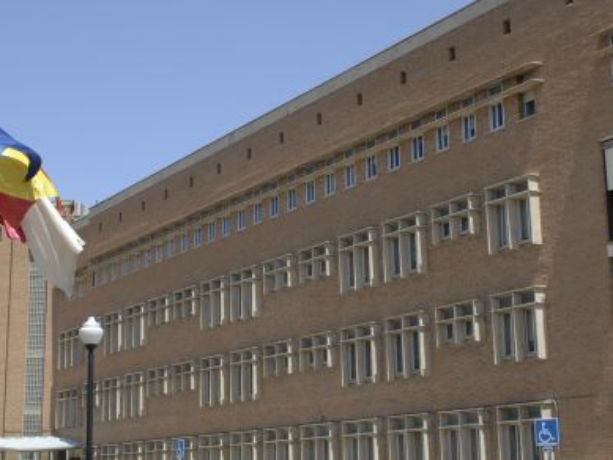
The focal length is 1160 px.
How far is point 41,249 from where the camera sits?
17641mm

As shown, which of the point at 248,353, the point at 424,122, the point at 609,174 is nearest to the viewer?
the point at 609,174

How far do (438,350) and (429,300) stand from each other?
172cm

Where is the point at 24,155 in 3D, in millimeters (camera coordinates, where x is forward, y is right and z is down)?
(16852, -4120, -1093)

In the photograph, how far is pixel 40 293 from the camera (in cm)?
7490

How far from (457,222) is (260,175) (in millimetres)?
13083

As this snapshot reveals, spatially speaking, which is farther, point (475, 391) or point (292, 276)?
point (292, 276)

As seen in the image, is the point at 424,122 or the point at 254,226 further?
the point at 254,226

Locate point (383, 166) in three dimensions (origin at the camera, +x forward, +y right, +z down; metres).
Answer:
(40.23, 2.67, -2.21)

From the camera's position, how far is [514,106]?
3453 centimetres

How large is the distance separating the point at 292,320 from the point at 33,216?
27.3 metres

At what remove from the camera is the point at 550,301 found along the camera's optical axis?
32660 millimetres

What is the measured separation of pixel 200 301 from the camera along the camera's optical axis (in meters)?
51.4

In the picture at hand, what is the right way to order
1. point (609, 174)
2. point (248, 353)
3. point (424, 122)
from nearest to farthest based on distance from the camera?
point (609, 174), point (424, 122), point (248, 353)

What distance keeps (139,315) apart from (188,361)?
20.2 feet

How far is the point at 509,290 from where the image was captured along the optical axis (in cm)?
3399

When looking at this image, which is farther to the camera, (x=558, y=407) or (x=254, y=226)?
(x=254, y=226)

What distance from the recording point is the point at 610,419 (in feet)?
99.2

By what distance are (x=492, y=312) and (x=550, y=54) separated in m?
7.71

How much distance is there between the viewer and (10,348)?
7446 centimetres

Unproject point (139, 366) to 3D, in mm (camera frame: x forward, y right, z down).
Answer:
(56462, -8168, 6666)

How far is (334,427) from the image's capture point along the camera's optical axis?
41.2 metres

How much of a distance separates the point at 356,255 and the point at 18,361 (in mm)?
39662
